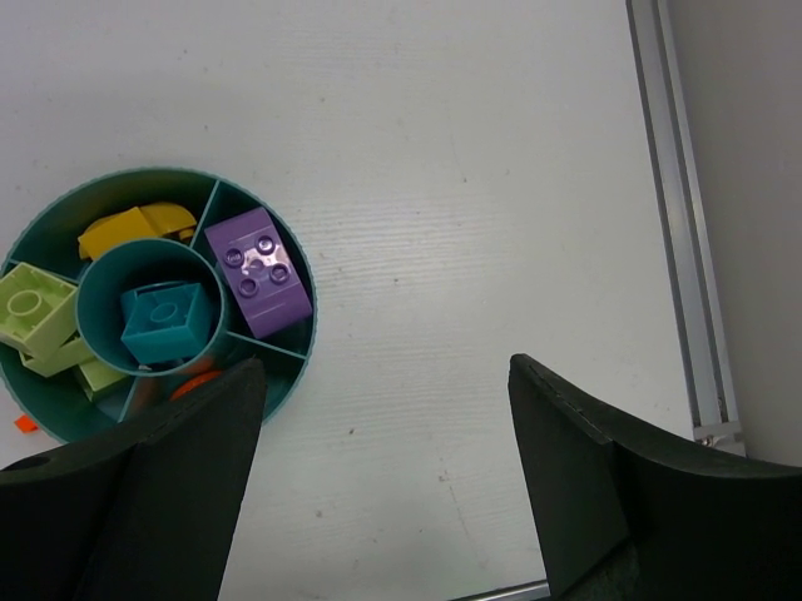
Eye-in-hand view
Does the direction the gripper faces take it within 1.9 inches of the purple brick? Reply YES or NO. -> NO
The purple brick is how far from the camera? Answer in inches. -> 9.5 inches.
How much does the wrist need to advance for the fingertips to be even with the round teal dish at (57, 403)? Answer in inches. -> About 1.6 inches, forward only.
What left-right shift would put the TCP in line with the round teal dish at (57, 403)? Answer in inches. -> For the round teal dish at (57, 403): 6.7 inches to the left.
